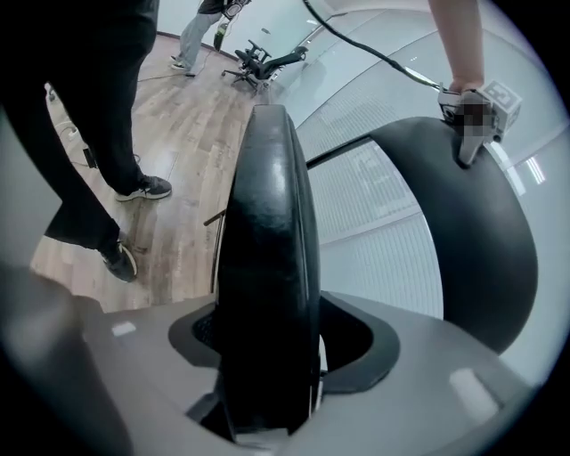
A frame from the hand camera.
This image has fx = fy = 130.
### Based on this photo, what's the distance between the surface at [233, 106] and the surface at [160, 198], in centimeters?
They're about 140.7 cm apart.

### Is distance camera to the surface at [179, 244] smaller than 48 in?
Yep.

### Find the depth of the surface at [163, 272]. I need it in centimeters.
48.9 cm, roughly.

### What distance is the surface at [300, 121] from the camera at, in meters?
Maybe 1.147 m.

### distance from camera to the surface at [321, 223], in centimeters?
Roughly 85.6 cm from the viewpoint.

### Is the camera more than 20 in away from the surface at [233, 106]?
Yep.

